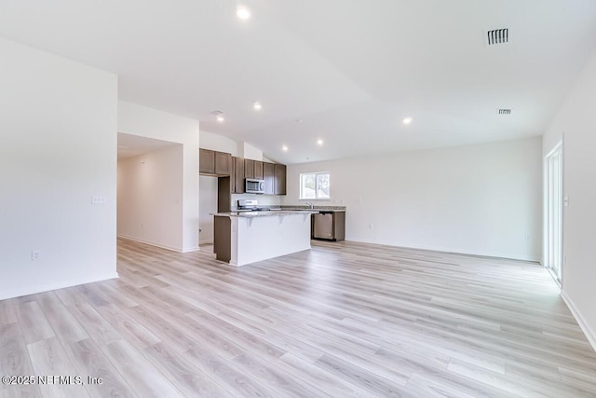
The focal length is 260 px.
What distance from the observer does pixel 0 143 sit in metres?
2.91

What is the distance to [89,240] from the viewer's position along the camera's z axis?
140 inches

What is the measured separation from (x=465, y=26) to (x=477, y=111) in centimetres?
222

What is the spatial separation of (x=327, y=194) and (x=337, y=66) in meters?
4.87

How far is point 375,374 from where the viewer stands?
1.71 metres

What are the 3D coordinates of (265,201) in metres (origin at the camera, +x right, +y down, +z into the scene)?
(-1.03, 0.09, 8.42)

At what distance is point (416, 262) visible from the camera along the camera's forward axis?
4.83 metres

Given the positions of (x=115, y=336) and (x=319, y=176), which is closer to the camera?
(x=115, y=336)

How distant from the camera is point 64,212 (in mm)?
3355

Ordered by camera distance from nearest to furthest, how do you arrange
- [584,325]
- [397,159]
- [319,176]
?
[584,325] < [397,159] < [319,176]

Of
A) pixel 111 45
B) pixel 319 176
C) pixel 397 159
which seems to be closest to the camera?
pixel 111 45

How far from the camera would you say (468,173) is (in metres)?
5.66

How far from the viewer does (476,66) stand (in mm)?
2838

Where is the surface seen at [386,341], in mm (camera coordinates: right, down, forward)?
(706, 1142, 2109)

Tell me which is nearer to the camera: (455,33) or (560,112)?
(455,33)

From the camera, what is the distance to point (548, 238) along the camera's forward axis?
14.8 feet

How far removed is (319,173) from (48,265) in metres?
6.38

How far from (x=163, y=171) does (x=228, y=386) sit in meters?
5.34

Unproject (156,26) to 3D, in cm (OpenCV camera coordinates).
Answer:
(-149, -182, 278)

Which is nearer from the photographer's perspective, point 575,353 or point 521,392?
point 521,392

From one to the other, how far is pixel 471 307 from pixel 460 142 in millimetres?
3978

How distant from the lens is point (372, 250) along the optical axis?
19.7ft

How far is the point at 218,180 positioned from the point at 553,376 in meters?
6.97
